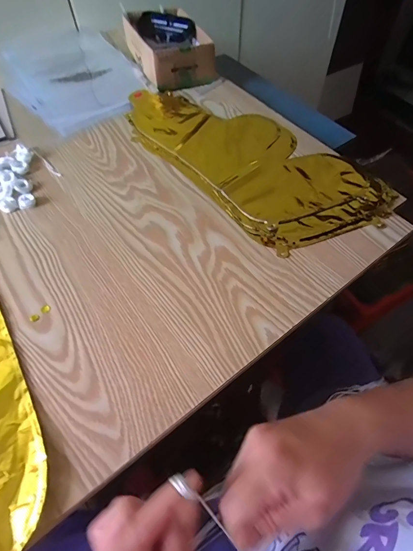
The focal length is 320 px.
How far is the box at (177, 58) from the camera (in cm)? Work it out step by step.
Endpoints: (128, 49), (215, 49)
Actual span ≈ 17.2 cm
Span in the image = 215 - 128 = 87 px
Distance = focal length · actual span / span in the image = 320 · 17.2 / 87 = 63.3 cm
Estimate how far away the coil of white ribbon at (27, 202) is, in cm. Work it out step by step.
Endpoints: (17, 201), (36, 201)
Actual span ≈ 2.5 cm
Span in the image = 36 - 17 = 19 px
Distance = focal length · actual span / span in the image = 320 · 2.5 / 19 = 42.1 cm
